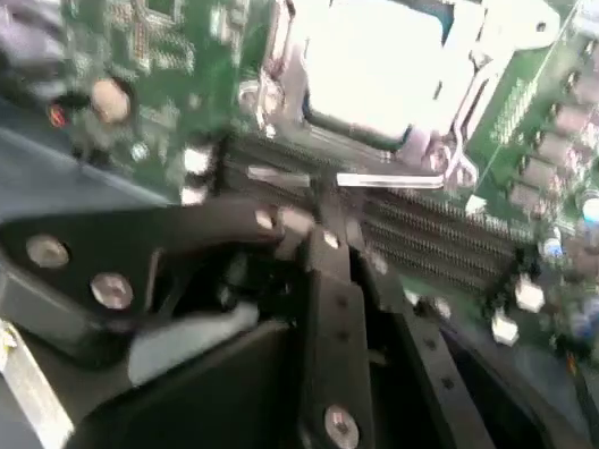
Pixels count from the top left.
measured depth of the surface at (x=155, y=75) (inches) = 8
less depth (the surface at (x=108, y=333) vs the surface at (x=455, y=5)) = surface at (x=108, y=333)
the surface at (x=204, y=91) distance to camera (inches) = 7
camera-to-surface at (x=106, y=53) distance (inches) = 8
